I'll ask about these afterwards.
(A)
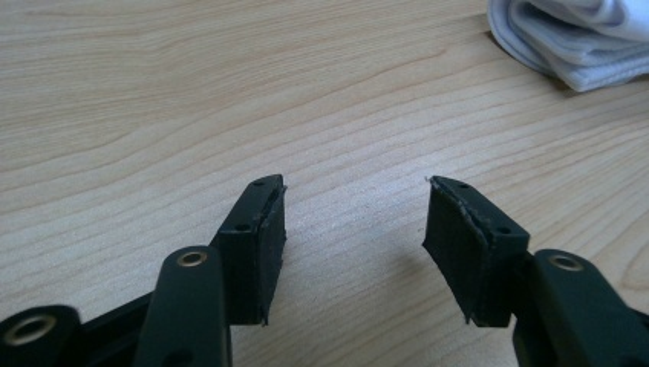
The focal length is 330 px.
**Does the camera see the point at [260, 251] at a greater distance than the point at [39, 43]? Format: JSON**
{"value": false}

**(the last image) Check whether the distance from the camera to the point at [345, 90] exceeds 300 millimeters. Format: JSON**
{"value": false}

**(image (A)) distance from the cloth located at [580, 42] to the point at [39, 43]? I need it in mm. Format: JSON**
{"value_mm": 247}

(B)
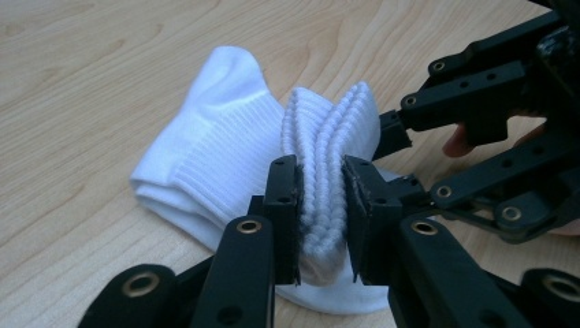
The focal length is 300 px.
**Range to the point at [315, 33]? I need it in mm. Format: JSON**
{"value_mm": 254}

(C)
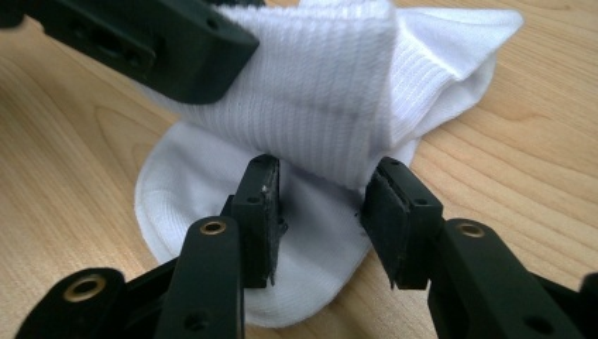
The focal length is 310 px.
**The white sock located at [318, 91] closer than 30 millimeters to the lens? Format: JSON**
{"value": false}

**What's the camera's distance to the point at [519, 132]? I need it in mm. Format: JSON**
{"value_mm": 132}

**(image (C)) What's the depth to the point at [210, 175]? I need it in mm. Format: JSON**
{"value_mm": 102}

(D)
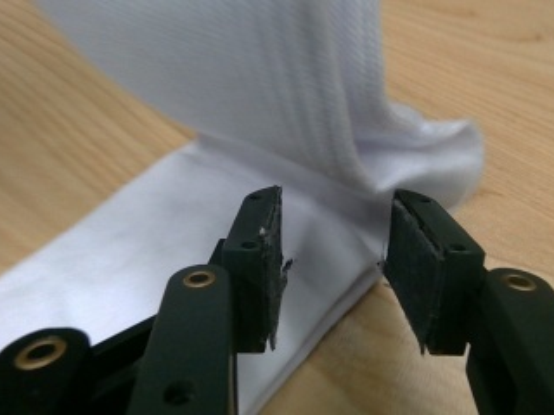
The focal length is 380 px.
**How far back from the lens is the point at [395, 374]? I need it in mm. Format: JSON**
{"value_mm": 100}

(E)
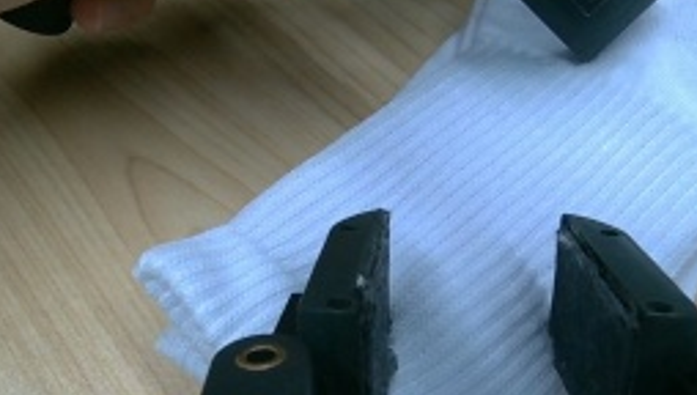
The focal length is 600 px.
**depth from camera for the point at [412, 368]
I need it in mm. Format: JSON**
{"value_mm": 94}

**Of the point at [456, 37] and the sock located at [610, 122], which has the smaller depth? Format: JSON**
{"value": "sock located at [610, 122]"}

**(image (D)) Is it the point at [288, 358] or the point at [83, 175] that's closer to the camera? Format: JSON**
{"value": "point at [288, 358]"}

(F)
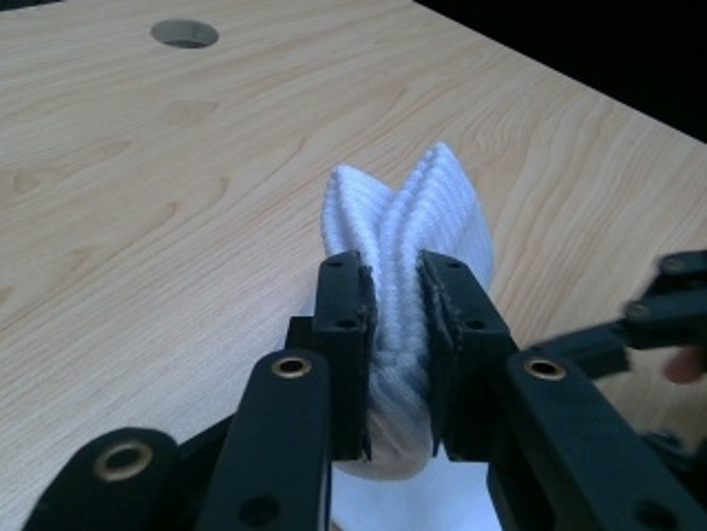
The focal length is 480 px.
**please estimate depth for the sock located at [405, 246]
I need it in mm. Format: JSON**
{"value_mm": 93}

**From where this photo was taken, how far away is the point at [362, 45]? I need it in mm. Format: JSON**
{"value_mm": 411}

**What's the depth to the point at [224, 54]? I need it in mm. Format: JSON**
{"value_mm": 357}

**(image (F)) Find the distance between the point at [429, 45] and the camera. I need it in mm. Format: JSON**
{"value_mm": 436}

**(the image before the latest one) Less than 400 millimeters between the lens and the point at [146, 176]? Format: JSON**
{"value": true}

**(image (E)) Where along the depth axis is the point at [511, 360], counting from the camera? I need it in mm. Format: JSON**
{"value_mm": 93}

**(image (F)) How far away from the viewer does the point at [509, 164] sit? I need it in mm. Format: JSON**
{"value_mm": 329}

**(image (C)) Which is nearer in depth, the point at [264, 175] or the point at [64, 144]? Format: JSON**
{"value": "point at [264, 175]"}

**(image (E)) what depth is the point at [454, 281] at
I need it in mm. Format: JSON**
{"value_mm": 103}

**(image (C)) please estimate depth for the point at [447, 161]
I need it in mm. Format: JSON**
{"value_mm": 124}

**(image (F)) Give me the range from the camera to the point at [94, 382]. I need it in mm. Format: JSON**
{"value_mm": 177}

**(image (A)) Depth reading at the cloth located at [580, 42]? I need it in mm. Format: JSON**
{"value_mm": 147}

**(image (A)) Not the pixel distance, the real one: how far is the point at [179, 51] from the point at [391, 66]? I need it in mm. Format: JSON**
{"value_mm": 103}

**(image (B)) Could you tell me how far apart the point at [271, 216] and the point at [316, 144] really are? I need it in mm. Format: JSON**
{"value_mm": 46}

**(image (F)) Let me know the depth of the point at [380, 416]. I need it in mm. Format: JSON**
{"value_mm": 84}

